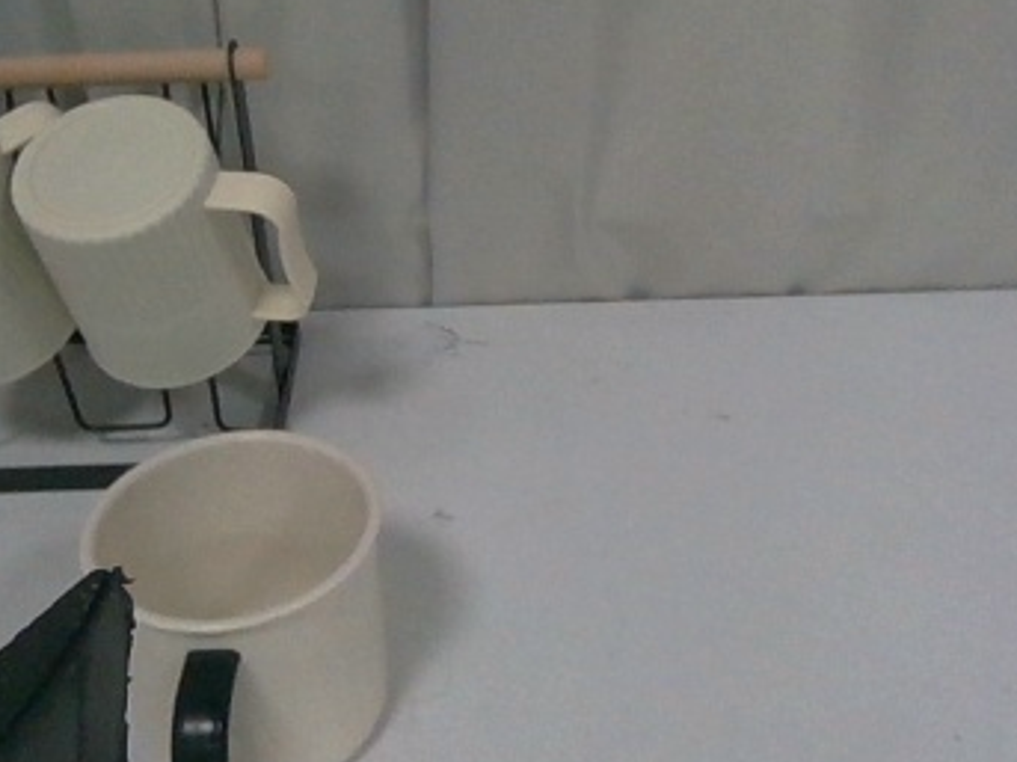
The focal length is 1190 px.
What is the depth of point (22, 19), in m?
0.548
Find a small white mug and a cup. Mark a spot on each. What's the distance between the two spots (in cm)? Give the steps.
Small white mug: pixel (128, 209), depth: about 42.7 cm
Cup: pixel (241, 535), depth: about 43.6 cm
Gap across the image: about 12.6 cm
Depth gap = 43.6 - 42.7 = 0.9 cm
Straight-line distance = sqrt(gap across the image^2 + depth gap^2) = sqrt(12.6^2 + 0.9^2) = 12.6 cm
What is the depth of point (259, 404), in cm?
57.1
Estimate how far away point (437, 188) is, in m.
0.602
